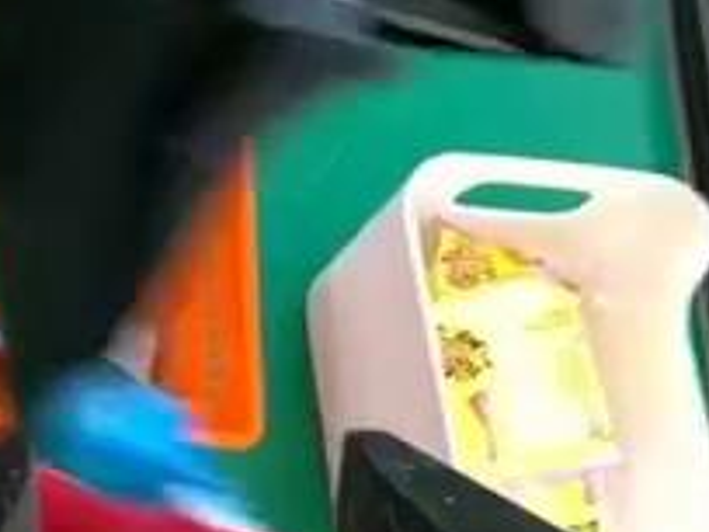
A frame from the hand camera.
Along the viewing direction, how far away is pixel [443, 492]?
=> 3.7 inches
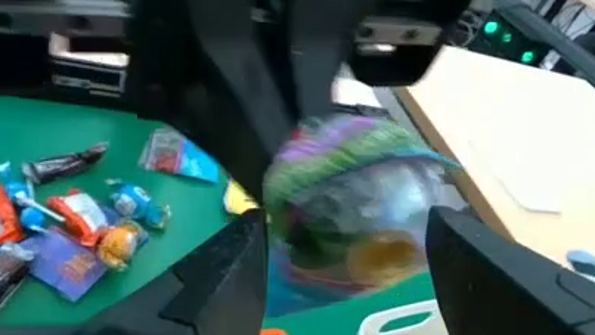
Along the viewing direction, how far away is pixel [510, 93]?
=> 40.3 inches
